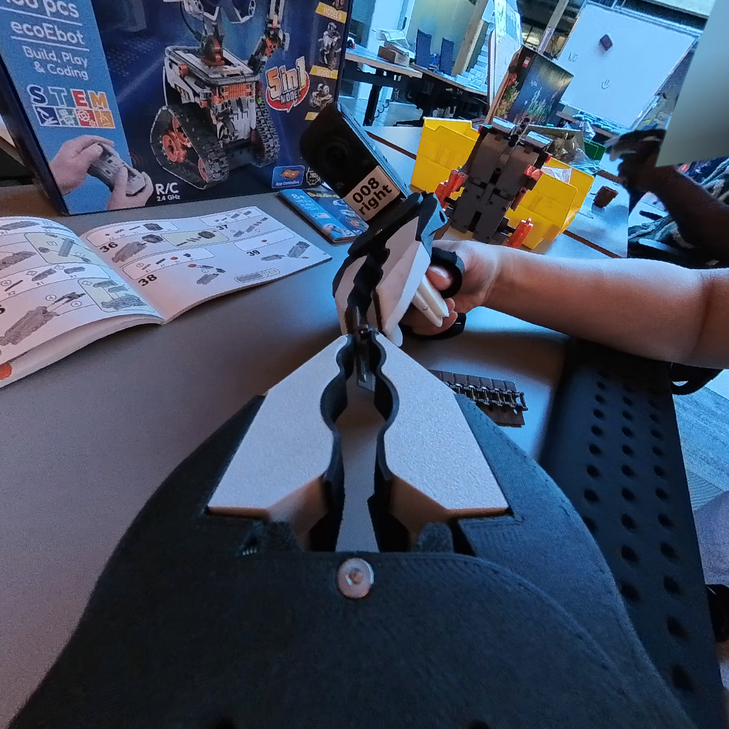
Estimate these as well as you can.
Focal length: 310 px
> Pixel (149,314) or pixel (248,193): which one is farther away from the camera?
pixel (248,193)
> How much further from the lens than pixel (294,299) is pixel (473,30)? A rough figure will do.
approx. 443cm
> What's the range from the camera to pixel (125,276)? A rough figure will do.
approx. 24cm
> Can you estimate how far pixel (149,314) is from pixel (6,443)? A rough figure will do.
approx. 10cm
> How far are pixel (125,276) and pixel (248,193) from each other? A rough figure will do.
approx. 21cm
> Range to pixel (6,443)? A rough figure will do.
approx. 15cm
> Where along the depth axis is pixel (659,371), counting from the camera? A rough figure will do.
approx. 32cm
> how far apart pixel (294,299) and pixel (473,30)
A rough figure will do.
approx. 696cm
